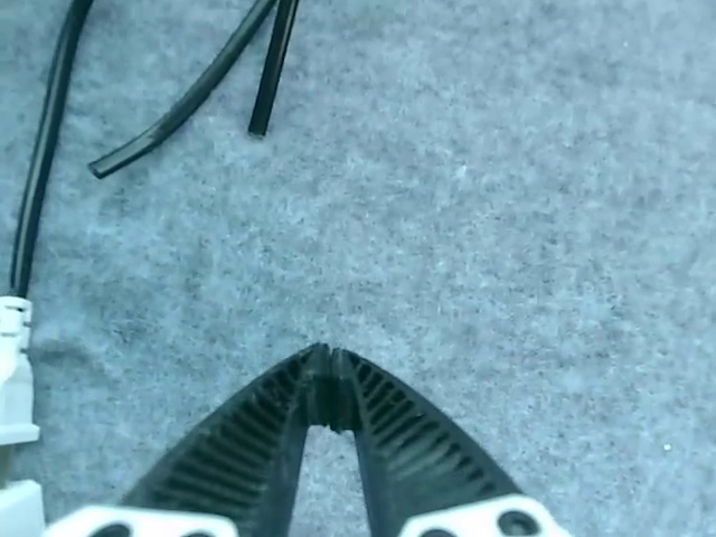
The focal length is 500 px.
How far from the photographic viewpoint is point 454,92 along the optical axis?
0.166 meters

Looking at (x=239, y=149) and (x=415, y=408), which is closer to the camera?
(x=415, y=408)

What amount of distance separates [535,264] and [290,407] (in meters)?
0.093

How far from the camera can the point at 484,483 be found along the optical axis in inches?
3.30

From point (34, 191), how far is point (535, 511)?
15.4 cm

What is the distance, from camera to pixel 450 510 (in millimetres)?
77

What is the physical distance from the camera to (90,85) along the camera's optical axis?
0.156 metres

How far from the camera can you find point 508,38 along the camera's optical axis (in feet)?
0.563

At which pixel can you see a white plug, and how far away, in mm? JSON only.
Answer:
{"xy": [11, 336], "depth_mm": 132}

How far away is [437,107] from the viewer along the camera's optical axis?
0.165 m

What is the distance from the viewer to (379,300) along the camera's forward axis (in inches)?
6.00

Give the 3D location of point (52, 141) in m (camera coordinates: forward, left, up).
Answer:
(0.151, 0.095, 0.038)

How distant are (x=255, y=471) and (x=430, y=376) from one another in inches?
2.91

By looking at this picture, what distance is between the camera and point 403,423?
9.7cm

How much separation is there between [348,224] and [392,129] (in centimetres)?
3.5

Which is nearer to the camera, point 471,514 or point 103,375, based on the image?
point 471,514

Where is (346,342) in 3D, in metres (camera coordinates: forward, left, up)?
(0.150, 0.007, -0.022)

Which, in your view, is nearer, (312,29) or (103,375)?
(103,375)
